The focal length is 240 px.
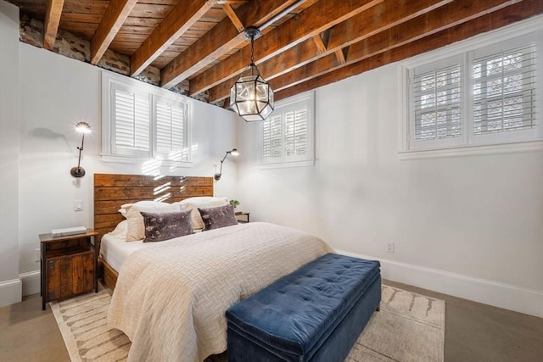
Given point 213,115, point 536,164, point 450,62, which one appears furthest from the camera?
point 213,115

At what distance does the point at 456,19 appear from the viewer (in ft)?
7.29

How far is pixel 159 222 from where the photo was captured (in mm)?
2559

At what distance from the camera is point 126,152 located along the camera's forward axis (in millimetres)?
3242

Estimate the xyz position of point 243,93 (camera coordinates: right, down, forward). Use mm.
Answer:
(-236, -748, 2012)

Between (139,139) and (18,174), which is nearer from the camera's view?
(18,174)

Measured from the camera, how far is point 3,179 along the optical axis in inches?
92.8

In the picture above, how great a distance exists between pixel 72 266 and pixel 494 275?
4.32m

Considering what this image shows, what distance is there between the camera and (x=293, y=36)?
8.09ft

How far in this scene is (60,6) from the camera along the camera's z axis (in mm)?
2021

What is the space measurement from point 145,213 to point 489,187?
3.67m

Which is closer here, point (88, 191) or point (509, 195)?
point (509, 195)

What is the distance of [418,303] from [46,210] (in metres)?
4.16

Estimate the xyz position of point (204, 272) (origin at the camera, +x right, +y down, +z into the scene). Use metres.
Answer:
(-0.45, 0.62, 1.60)

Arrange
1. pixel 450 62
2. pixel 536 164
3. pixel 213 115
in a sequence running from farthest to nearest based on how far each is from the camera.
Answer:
pixel 213 115
pixel 450 62
pixel 536 164

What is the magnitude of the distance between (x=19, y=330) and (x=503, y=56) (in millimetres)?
5126

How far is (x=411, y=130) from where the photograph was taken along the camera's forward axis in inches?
114

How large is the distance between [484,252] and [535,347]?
866 millimetres

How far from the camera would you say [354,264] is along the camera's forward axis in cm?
217

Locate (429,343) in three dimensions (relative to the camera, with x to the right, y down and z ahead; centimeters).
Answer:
(123, 127, 183)

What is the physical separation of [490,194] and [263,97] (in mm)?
2522

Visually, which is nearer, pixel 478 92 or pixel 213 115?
pixel 478 92

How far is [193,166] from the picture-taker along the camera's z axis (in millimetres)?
4102
